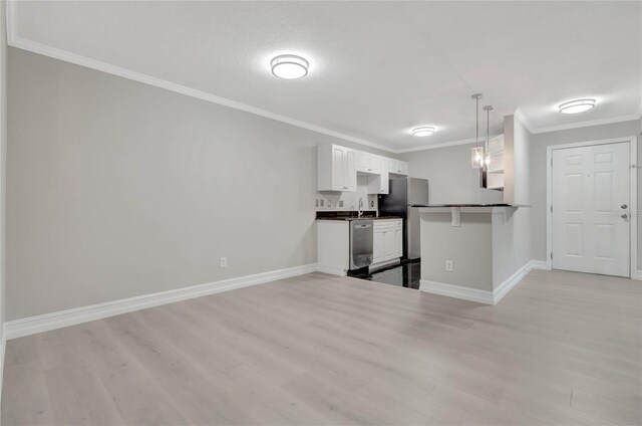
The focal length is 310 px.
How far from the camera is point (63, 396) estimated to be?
1744 mm

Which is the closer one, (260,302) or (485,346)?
(485,346)

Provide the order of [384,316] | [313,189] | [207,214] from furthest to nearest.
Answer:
[313,189] → [207,214] → [384,316]

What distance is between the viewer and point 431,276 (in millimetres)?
3859

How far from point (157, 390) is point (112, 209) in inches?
78.3

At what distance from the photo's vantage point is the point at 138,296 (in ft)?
10.6

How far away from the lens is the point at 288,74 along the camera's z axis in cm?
303

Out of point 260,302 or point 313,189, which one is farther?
point 313,189

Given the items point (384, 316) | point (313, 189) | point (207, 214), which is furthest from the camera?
point (313, 189)

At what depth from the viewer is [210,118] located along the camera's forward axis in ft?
12.7

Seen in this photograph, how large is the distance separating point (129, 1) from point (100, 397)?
2.55 meters

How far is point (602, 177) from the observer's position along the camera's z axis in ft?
16.0

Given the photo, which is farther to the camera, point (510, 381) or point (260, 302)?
point (260, 302)

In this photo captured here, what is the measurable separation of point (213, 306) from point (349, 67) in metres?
2.88

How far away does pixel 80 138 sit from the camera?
9.39 ft

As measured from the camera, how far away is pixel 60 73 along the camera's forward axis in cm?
277

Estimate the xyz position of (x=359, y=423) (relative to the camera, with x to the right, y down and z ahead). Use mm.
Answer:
(188, 1023, 1493)

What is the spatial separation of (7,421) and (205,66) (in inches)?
118

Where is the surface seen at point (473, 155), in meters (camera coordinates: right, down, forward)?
(1.95, -0.73, 3.90)

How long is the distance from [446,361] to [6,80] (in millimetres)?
3966

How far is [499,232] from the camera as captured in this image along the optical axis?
3.64m

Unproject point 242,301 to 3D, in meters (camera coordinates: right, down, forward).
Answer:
(-0.89, 1.01, 3.48)

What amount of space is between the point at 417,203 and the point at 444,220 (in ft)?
8.68
